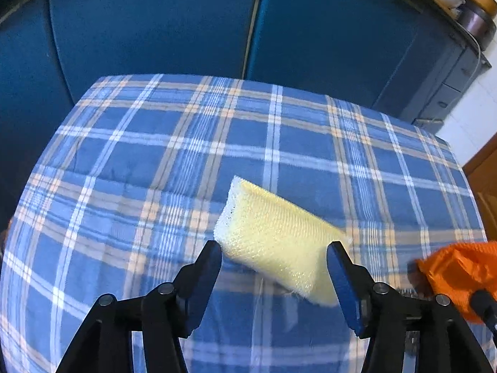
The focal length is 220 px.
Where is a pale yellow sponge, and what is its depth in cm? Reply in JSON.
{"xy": [262, 231], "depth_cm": 12.6}
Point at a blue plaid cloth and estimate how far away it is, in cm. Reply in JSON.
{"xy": [125, 194], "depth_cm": 13.9}
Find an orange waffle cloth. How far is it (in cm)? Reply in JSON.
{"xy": [454, 278], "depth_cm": 11.8}
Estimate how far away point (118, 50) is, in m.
0.251
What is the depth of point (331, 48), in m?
0.421
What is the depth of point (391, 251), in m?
0.159
